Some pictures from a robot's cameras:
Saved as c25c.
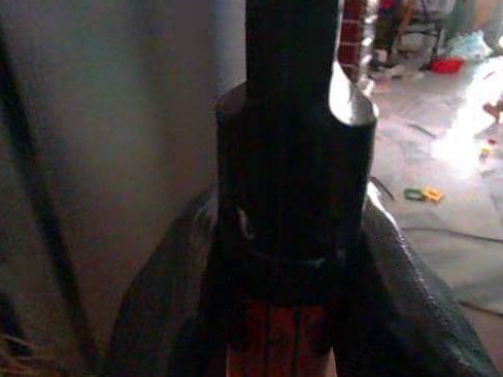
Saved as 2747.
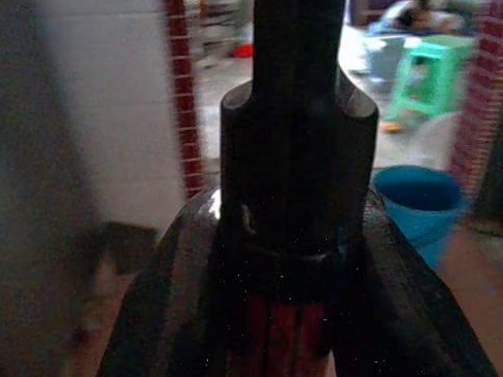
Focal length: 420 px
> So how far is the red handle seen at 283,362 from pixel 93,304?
About 1024 mm.
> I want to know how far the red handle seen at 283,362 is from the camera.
About 74 mm.
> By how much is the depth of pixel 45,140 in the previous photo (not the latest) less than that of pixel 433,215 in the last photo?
355 mm.
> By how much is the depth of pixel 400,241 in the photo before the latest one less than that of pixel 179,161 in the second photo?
1027 mm.
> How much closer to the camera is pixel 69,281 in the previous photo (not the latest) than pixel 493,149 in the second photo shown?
466 mm.
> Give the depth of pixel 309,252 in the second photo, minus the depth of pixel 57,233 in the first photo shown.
-601 mm.
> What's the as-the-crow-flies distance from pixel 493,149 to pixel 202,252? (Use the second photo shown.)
About 1311 mm.
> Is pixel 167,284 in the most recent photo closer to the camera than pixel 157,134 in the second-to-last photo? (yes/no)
Yes.
